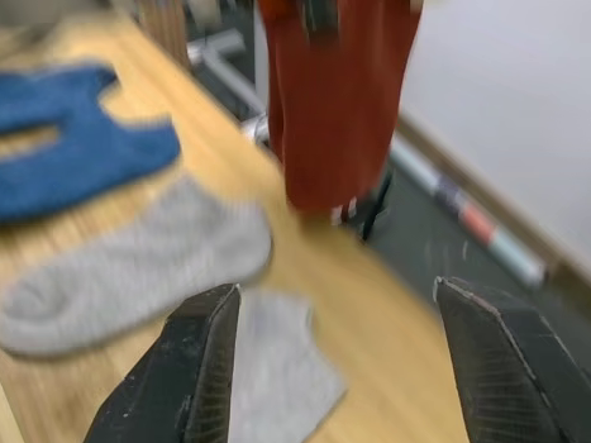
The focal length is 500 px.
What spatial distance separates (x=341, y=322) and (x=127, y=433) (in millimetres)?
268

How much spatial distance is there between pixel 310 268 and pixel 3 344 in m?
0.199

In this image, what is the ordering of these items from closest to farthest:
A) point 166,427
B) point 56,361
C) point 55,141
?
point 166,427
point 56,361
point 55,141

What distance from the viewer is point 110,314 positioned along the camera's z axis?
310 millimetres

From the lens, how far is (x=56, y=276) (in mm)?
324

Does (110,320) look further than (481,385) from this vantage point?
Yes

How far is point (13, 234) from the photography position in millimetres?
351

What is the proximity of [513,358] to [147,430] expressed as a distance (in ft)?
0.162

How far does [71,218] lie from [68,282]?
6.4cm

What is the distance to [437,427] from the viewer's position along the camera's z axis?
0.275 meters

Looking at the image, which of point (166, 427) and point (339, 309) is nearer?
point (166, 427)

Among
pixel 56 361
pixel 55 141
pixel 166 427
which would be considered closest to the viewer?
pixel 166 427

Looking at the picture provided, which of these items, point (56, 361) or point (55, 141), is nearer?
point (56, 361)

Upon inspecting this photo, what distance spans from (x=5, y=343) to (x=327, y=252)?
8.47 inches

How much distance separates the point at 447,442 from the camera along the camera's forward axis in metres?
0.270

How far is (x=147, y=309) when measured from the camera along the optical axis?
0.316 m

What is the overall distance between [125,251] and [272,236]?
105 mm

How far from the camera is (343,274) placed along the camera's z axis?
348mm

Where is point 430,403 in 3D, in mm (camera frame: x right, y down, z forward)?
(79, 106, 284)

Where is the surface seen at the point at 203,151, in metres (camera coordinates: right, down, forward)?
(-0.082, -0.061, 0.438)

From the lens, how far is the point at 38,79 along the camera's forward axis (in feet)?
1.585

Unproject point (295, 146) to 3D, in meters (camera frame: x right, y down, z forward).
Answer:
(-0.001, -0.053, 0.358)

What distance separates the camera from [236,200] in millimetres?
394
